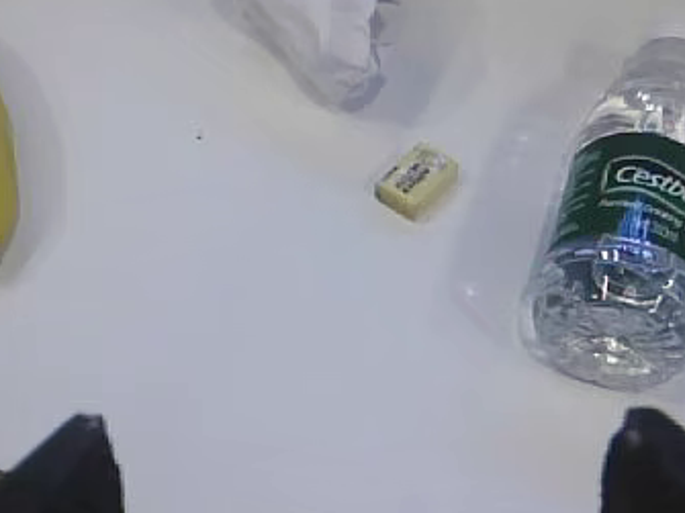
- Straight-line distance, point (518, 254) to point (369, 180), in centimeters? Roughly is fine.
- About 7 cm, straight-line.
- Estimate the camera's range to point (469, 90). In centimeters, please. Roughly is fine.
- 48 cm.
- What is the depth value of point (369, 180), in centimeters? Roughly is fine.
- Its depth is about 44 cm.
- Which object, point (283, 127) or point (391, 495), has more distance to the camera?
- Point (283, 127), I'd say.
- What distance is point (254, 97) from the camera at, in centimeters? Roughly is fine.
- About 47 cm from the camera.
- Next, the distance between point (254, 97) and point (21, 321). In centimeters, please. Roughly is fine.
- ~15 cm
- Checking: how far is point (518, 254) from my camera right now, in centimeters? Roughly is fine.
- It's 42 cm away.
- What depth does the camera see point (21, 321) at, in centimeters? Roughly is fine.
- 40 cm, roughly.
